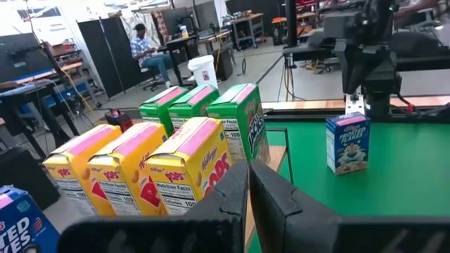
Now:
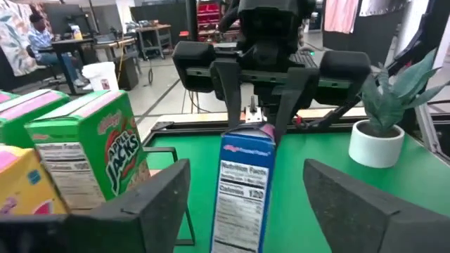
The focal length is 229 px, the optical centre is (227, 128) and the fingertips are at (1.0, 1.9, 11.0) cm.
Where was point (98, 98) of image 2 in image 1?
[242, 90]
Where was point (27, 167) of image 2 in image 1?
[219, 130]
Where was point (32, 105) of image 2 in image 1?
[202, 95]
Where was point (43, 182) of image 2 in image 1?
[224, 140]
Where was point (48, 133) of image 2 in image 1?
[218, 113]
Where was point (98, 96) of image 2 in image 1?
[241, 89]
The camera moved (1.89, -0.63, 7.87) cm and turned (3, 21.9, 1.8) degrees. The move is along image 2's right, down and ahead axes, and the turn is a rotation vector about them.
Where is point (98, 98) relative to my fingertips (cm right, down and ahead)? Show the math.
Match in image 1: (242, 90)
Lens distortion: small
Corrected for the turn = (242, 90) rotated by (-3, -21.9, -1.8) degrees = (151, 102)
Parallax in x = 151 - 98 = 53 px
Pixels from centre = 151 - 227 = -76 px
Depth = (focal length * move right - pixels from centre * move ahead) / parallax = (229 * 1.89 - (-76) * 7.87) / 53 = (432.81 - (-598.12)) / 53 = 1030.93 / 53 = 19.5 cm
Right of the camera: about -11.2 cm
Down from the camera: about -2.6 cm
Offset = (right, down, depth) - fingertips = (-11.2, -2.6, 19.5) - (1.0, 1.9, 11.0) = (-12.2, -4.5, 8.5) cm
Between the fingers? no
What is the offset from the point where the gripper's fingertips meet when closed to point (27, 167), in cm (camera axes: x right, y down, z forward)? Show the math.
Match in image 1: (219, 130)
Lens distortion: small
Corrected for the turn = (219, 130) rotated by (-3, -21.9, -1.8) degrees = (126, 145)
Parallax in x = 126 - 27 = 99 px
Pixels from centre = 126 - 227 = -101 px
Depth = (focal length * move right - pixels from centre * move ahead) / parallax = (229 * 1.89 - (-101) * 7.87) / 99 = (432.81 - (-794.87)) / 99 = 1227.68 / 99 = 12.4 cm
Right of the camera: about -11.0 cm
Down from the camera: about 2.1 cm
Offset = (right, down, depth) - fingertips = (-11.0, 2.1, 12.4) - (1.0, 1.9, 11.0) = (-12.0, 0.2, 1.4) cm
Between the fingers? no
